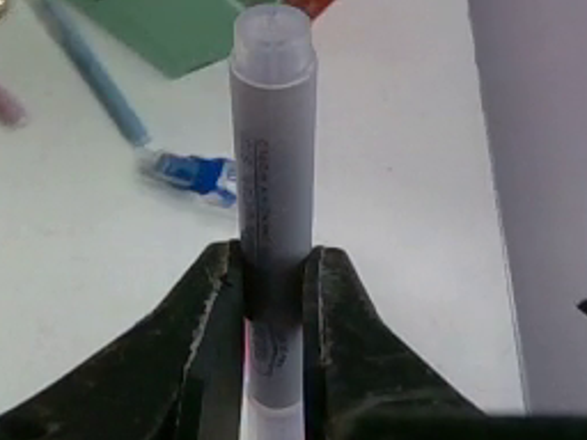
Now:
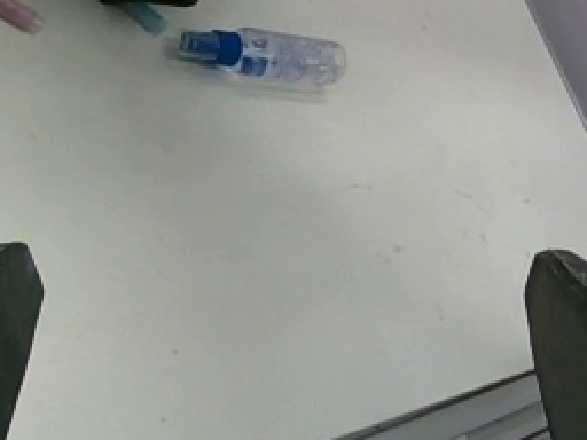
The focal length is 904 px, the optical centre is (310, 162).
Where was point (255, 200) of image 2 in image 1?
hidden
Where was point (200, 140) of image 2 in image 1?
[150, 268]
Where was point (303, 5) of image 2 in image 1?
hidden
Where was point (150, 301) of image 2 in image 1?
hidden
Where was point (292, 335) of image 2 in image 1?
out of view
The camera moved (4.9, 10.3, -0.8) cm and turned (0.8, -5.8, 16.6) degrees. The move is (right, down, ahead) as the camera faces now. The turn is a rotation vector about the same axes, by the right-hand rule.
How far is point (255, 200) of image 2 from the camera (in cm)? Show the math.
Same point in image 1: hidden, so can't triangulate
Estimated depth ≈ 56.8 cm
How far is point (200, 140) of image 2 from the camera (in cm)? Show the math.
Same point in image 1: (150, 268)
Lens distortion: small
Without the rotation = (150, 268) rotated by (-0.8, 5.8, -16.6) degrees = (280, 307)
Disparity in y = 307 - 140 = 167 px
Pixels from centre = 307 - 162 = 145 px
Depth = (focal length * move down - pixels from centre * move ahead) / disparity = (904 * 10.3 - 145 * (-0.8)) / 167 = (9311.2 - (-116)) / 167 = 9427.2 / 167 = 56.5 cm
